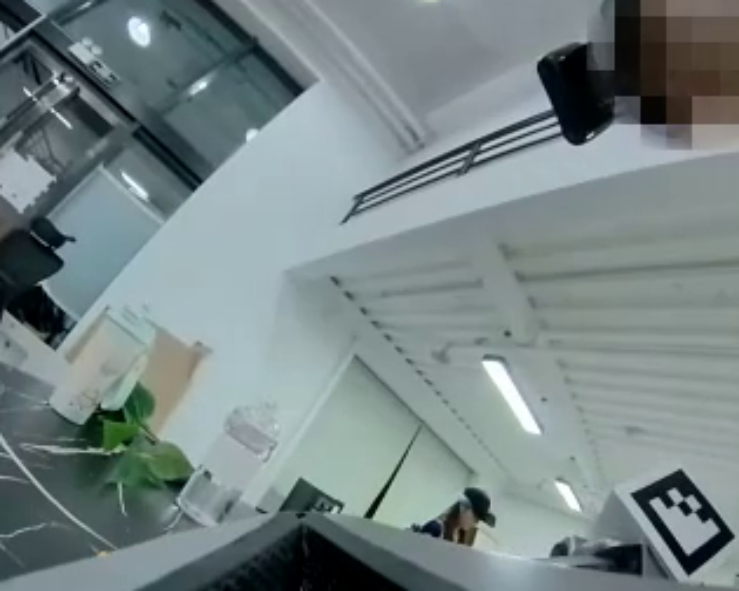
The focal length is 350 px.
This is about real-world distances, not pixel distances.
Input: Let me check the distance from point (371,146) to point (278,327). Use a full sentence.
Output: The vector from point (371,146) to point (278,327) has a length of 2.63 m.
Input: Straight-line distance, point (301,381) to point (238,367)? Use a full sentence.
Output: Point (238,367) lies at a distance from point (301,381) of about 0.73 m.
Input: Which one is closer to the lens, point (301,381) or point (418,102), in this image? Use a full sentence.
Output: Of point (301,381) and point (418,102), the camera is closer to point (301,381).
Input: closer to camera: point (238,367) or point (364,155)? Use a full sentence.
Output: Of point (238,367) and point (364,155), nearest the camera position is point (238,367).
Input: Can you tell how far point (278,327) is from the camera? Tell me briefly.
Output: The scene depth at point (278,327) is 3.49 m.
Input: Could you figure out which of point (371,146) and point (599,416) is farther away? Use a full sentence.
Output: Of point (371,146) and point (599,416), the more remote from the camera is point (371,146).
